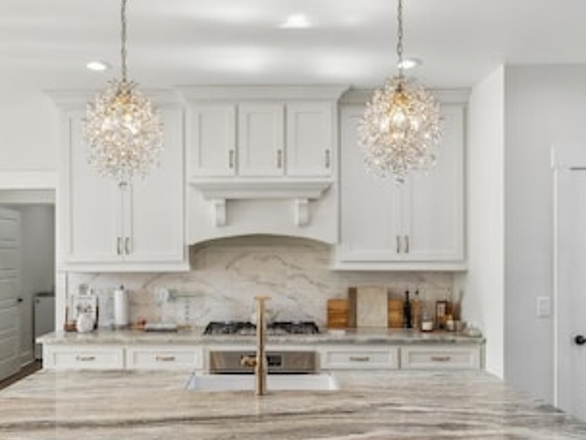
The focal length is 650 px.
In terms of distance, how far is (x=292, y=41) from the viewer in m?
3.67

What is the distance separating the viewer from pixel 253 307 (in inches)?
193

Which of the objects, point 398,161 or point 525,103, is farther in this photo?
point 525,103

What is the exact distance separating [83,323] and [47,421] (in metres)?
2.71

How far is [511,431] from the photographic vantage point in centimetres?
190

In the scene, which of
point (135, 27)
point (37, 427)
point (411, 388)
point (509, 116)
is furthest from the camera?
point (509, 116)

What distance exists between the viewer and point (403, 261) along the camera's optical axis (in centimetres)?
463

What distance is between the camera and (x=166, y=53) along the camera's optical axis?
384 centimetres

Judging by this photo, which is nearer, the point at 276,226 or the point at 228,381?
the point at 228,381

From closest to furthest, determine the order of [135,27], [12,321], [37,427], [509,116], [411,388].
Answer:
1. [37,427]
2. [411,388]
3. [135,27]
4. [509,116]
5. [12,321]

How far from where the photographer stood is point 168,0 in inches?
123

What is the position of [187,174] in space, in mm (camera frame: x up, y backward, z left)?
(306, -4505, 734)

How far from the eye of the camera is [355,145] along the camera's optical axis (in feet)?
15.3

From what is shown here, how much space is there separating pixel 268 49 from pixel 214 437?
2533 mm

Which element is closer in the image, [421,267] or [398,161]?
[398,161]

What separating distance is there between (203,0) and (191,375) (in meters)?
1.73

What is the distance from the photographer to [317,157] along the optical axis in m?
4.53

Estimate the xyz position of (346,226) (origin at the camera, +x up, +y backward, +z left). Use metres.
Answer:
(-0.06, -4.64, -0.37)

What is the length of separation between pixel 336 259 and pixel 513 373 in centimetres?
140

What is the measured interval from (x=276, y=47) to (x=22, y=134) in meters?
2.37

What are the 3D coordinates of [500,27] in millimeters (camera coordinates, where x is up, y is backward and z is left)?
(988, -3562, -1072)

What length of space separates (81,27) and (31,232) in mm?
5084

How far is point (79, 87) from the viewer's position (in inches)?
180
